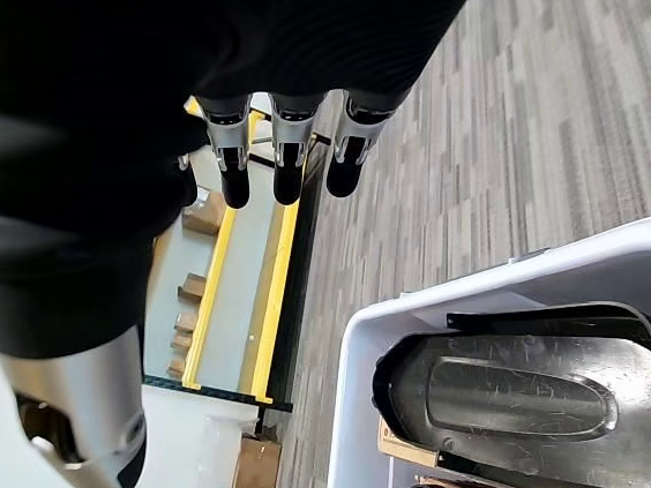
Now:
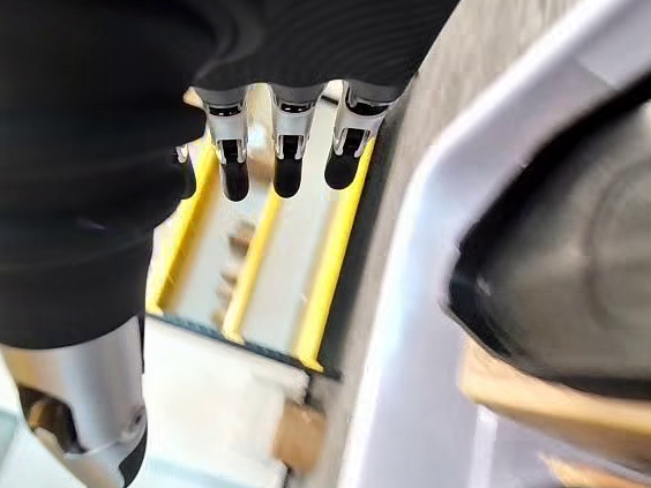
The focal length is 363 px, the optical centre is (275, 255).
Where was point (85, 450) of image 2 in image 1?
on the gripper
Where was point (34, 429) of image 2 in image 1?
on the gripper
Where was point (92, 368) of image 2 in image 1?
on the gripper
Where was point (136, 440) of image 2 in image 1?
on the gripper
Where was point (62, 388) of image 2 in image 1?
on the gripper
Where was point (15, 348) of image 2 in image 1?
on the gripper
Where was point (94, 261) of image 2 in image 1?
on the gripper
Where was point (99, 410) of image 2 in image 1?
on the gripper
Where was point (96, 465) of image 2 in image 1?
on the gripper
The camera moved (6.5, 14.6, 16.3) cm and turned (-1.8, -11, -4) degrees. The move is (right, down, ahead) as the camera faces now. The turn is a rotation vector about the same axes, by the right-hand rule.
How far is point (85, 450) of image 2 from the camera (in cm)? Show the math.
Same point in image 1: it moves with the camera, so can't triangulate
Depth ≈ 7.5 cm
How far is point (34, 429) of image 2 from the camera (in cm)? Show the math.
Same point in image 1: it moves with the camera, so can't triangulate
Depth ≈ 6.9 cm
